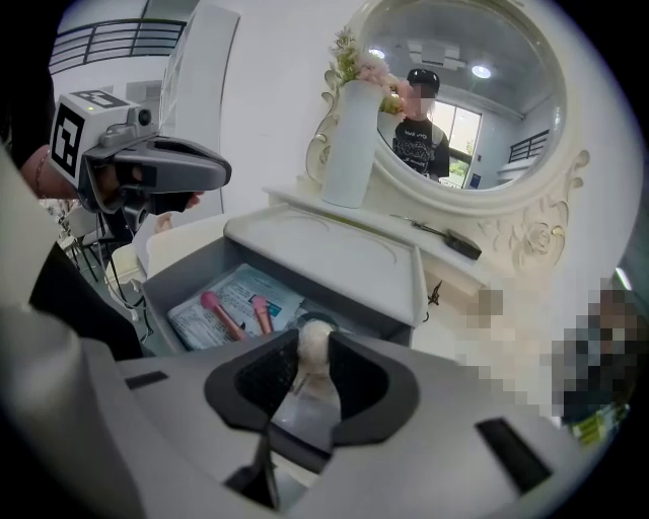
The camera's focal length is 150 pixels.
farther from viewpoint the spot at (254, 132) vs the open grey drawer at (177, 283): the spot at (254, 132)
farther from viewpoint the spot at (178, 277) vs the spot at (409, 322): the spot at (178, 277)
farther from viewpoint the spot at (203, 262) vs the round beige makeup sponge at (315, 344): the spot at (203, 262)
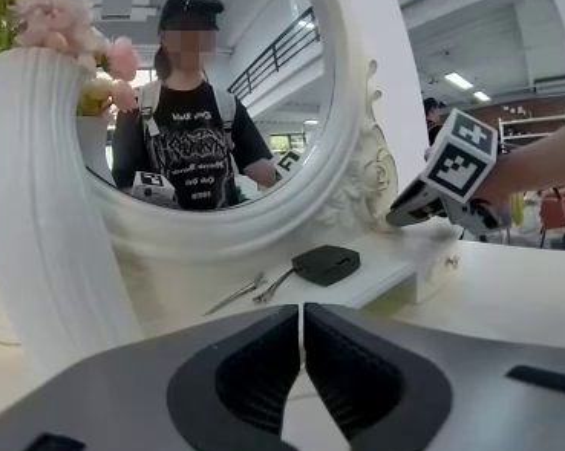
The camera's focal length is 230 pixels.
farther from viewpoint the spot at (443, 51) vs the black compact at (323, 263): the spot at (443, 51)
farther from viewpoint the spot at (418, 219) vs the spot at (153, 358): the spot at (418, 219)
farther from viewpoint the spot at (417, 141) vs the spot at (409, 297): the spot at (417, 141)
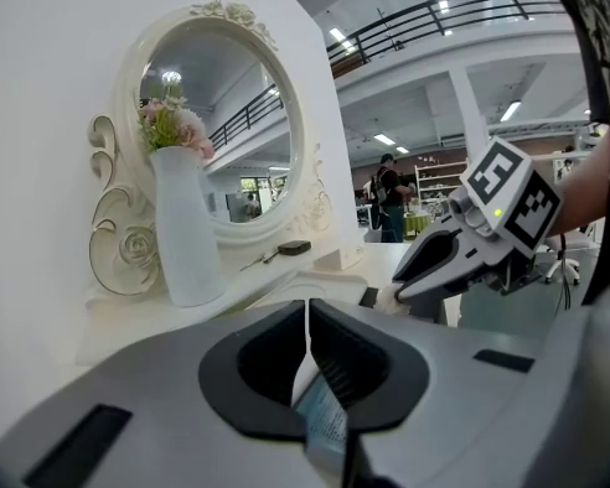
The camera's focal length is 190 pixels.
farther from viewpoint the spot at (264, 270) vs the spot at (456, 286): the spot at (264, 270)
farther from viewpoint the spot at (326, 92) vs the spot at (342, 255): the spot at (326, 92)
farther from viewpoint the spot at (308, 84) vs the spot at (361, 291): the spot at (308, 84)
